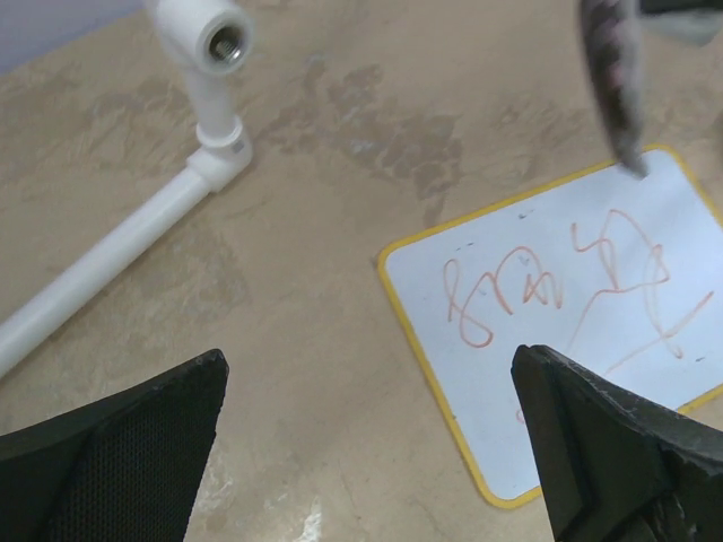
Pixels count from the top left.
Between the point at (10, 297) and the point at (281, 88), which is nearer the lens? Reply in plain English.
The point at (10, 297) is closer.

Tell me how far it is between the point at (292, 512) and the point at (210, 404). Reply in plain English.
Estimated: 22 centimeters.

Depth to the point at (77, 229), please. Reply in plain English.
39 centimeters.

